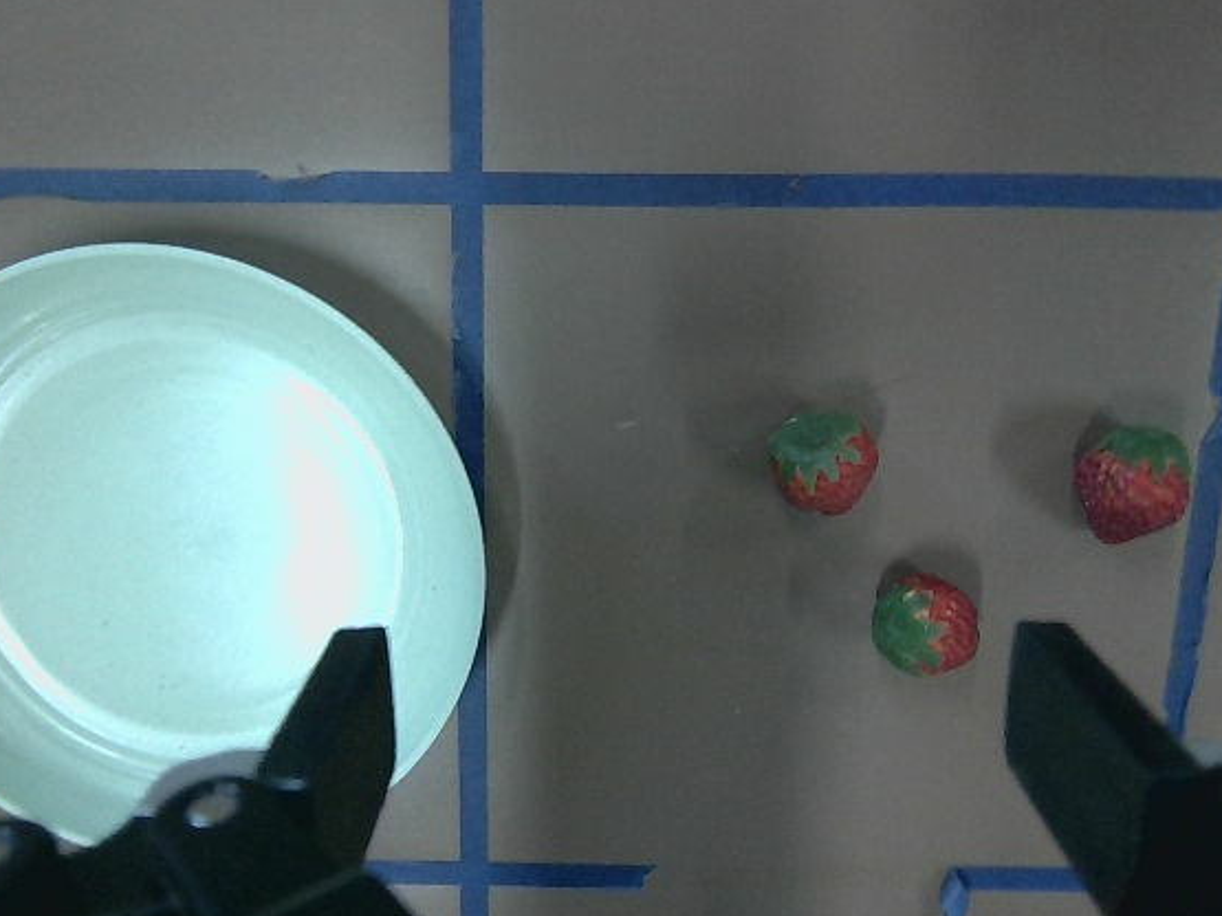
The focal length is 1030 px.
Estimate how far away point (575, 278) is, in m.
0.31
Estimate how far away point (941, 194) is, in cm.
30.9
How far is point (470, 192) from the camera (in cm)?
30.9
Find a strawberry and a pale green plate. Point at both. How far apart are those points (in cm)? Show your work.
Strawberry: at (1130, 478), depth: about 30.1 cm
Pale green plate: at (177, 474), depth: about 32.1 cm
Offset in the image plane: about 28.7 cm
Depth offset = 32.1 - 30.1 = 2.0 cm
Distance = sqrt(offset in the image plane^2 + depth offset^2) = sqrt(28.7^2 + 2.0^2) = 28.8 cm
